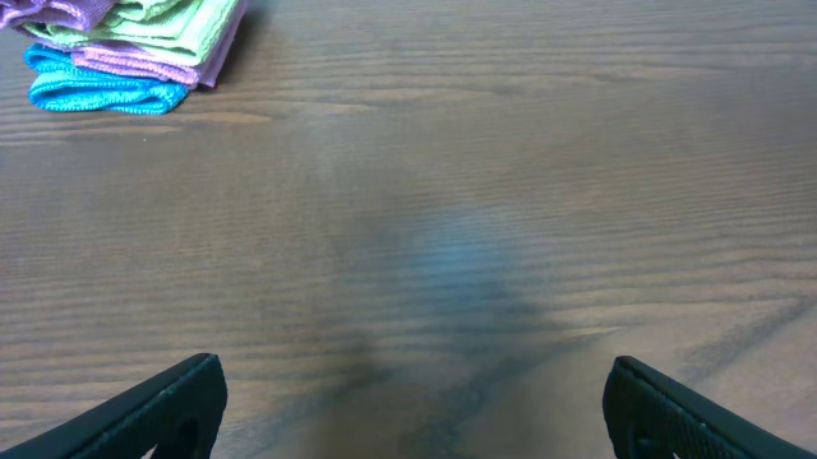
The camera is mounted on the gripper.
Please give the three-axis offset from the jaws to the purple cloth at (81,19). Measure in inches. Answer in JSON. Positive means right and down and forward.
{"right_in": -7.2, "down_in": -3.0, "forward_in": 7.3}
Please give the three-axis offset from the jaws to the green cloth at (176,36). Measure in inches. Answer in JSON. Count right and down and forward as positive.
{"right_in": -5.8, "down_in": -2.7, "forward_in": 8.4}
